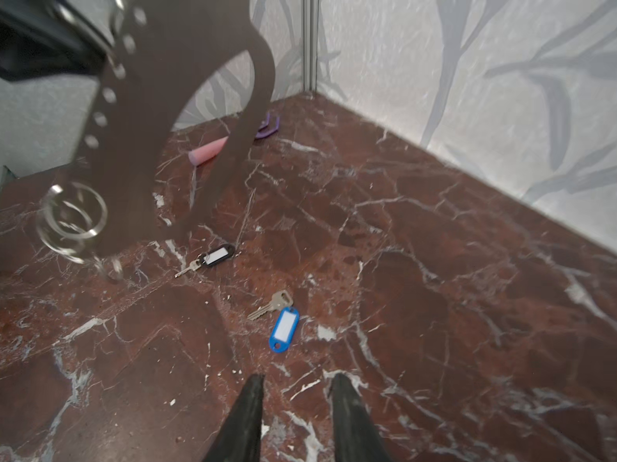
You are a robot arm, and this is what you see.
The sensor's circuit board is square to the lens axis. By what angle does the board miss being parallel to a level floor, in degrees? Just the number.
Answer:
44
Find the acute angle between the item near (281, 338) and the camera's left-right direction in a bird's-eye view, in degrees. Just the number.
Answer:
70
